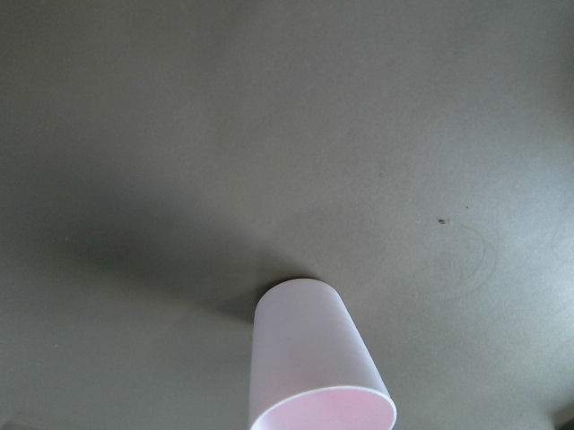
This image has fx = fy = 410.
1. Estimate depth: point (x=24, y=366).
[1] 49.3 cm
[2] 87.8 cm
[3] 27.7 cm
3
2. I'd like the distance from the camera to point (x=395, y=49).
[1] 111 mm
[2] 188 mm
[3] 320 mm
2
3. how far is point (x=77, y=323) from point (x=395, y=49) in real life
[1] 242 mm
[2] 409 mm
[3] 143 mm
1
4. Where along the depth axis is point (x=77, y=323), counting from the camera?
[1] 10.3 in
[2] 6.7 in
1
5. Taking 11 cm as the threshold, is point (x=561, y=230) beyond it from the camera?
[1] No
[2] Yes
2
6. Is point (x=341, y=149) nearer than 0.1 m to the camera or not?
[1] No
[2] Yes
1
